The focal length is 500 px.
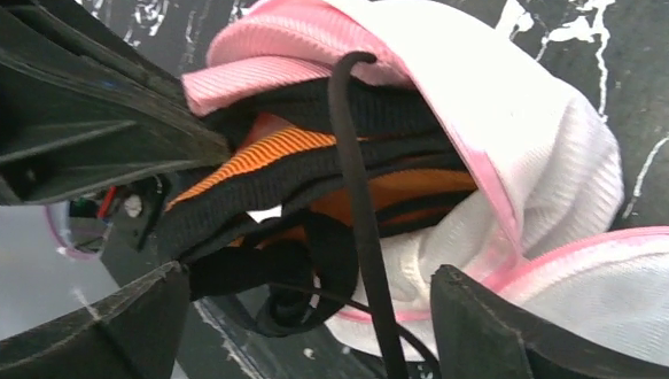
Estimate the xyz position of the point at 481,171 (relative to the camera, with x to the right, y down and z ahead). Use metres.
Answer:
(0.039, -0.005, 0.134)

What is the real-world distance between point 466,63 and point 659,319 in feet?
0.363

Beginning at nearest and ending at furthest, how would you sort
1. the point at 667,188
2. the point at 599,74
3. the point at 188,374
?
the point at 667,188 < the point at 599,74 < the point at 188,374

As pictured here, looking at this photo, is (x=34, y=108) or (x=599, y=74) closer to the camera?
(x=34, y=108)

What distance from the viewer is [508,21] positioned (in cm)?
24.6

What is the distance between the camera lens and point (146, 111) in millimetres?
171

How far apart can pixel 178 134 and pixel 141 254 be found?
0.908 feet

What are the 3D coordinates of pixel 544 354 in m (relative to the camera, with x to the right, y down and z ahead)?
(0.032, 0.025, 0.075)

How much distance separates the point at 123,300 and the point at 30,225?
55.5cm

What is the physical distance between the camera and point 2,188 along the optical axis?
0.171 meters

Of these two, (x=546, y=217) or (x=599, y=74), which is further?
(x=599, y=74)

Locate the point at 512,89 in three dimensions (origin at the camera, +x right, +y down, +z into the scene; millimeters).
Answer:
(51, -29, 145)

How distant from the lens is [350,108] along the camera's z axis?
147 mm

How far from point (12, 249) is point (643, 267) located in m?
0.663

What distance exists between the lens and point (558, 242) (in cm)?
17.6

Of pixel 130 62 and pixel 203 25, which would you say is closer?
pixel 130 62

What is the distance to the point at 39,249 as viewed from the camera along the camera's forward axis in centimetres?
54.8

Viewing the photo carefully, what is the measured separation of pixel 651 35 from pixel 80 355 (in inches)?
9.22

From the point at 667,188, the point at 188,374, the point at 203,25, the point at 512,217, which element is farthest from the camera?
the point at 203,25

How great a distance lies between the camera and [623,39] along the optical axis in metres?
0.214

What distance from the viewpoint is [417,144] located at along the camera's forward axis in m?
0.152

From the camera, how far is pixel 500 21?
0.815 feet

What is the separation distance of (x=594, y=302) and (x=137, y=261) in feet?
1.207
